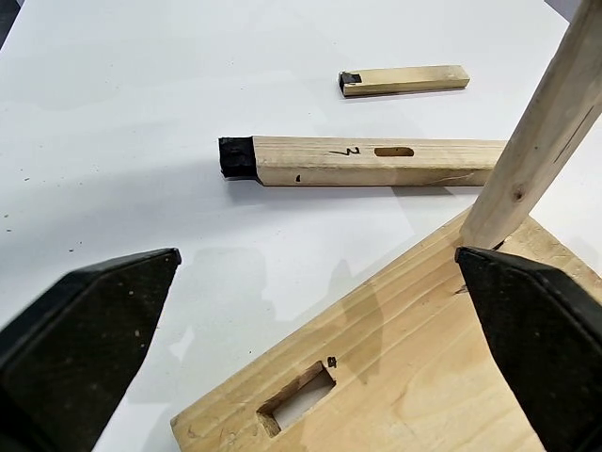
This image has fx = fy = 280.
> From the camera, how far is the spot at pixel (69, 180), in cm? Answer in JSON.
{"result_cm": 20.4}
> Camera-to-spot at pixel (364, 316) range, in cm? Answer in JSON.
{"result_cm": 15.1}
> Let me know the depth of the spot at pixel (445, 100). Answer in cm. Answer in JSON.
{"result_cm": 28.1}
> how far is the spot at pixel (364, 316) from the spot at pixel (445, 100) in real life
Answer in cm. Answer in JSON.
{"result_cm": 24.2}
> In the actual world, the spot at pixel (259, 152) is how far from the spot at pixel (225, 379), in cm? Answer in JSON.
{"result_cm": 14.3}
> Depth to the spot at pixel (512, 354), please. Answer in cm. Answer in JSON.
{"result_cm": 7.1}
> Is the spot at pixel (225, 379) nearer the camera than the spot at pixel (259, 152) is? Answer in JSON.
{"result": true}
